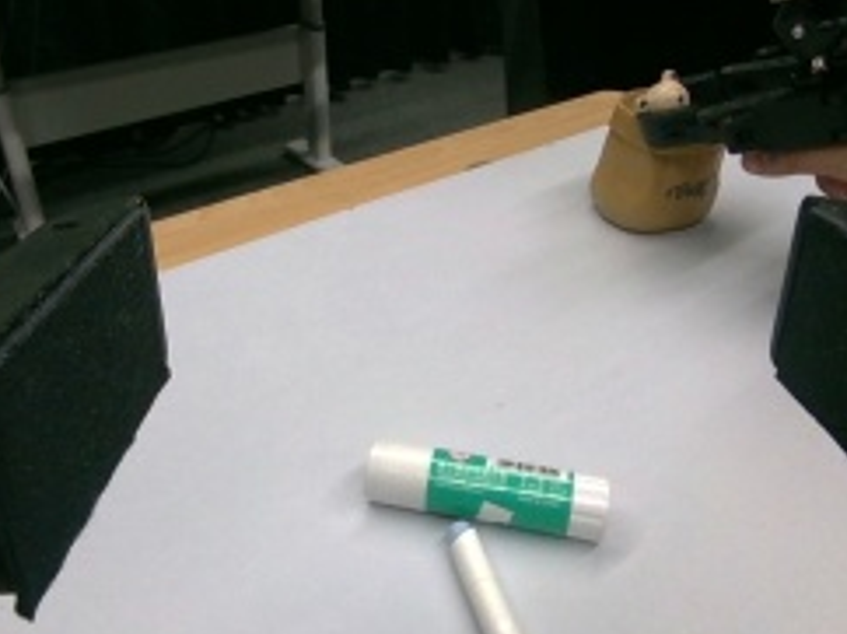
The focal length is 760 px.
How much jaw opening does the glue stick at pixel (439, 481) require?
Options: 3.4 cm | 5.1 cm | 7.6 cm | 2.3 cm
2.3 cm

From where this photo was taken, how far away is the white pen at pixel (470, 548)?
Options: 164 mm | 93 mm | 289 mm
289 mm

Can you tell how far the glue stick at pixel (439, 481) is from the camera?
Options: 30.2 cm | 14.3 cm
30.2 cm

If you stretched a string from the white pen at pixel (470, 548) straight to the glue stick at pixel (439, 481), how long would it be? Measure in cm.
2.8 cm

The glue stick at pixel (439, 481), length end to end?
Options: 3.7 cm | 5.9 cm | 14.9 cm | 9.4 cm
9.4 cm

